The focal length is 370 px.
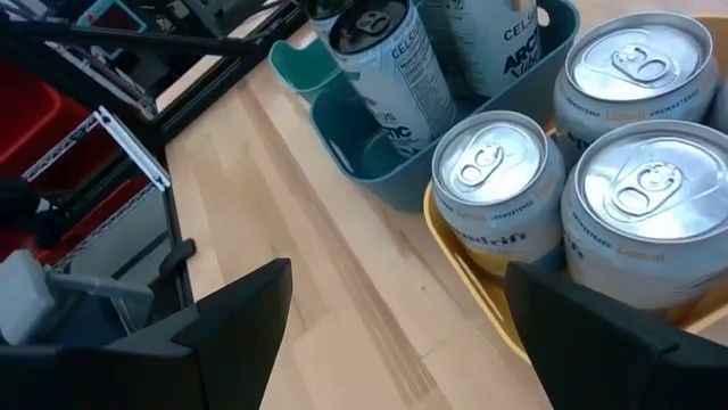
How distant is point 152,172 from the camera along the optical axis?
564mm

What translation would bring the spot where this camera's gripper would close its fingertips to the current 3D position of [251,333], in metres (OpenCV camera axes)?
(-0.034, 0.008, -0.032)

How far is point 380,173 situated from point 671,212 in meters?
0.26

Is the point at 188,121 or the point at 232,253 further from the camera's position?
the point at 188,121

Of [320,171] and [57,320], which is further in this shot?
[57,320]

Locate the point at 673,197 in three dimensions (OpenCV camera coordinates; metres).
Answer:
(0.113, -0.003, 0.134)

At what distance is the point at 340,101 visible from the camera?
36.1 cm

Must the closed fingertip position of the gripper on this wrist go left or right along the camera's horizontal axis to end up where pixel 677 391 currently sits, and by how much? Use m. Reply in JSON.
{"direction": "right", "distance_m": 0.037}

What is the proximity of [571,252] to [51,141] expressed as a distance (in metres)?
1.80

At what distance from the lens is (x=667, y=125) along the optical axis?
0.482ft

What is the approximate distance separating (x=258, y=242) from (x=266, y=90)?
26.8 cm

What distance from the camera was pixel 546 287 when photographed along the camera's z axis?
3.39 inches

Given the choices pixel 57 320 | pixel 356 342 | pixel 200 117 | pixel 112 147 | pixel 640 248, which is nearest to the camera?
pixel 640 248

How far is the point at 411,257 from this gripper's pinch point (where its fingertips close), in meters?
0.21

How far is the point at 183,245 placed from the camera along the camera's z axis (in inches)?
18.09

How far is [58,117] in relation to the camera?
4.469ft

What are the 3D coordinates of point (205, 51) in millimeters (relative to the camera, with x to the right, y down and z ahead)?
(-252, -246, 580)

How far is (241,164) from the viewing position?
0.50 meters

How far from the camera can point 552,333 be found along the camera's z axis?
8.4cm

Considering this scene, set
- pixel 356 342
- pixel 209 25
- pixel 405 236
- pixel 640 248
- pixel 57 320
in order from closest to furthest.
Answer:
pixel 640 248
pixel 356 342
pixel 405 236
pixel 57 320
pixel 209 25

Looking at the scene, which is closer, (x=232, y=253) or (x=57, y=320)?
(x=232, y=253)

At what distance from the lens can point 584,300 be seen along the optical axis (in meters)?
0.08

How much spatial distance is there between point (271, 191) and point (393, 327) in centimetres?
23.1

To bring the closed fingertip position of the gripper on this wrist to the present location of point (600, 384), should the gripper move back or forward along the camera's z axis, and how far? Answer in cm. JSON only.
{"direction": "back", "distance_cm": 3.9}

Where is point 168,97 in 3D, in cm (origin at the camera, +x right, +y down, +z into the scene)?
(-39.0, -21.9, 73.0)

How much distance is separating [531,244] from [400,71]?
4.90 inches

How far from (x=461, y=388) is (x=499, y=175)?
15.7cm
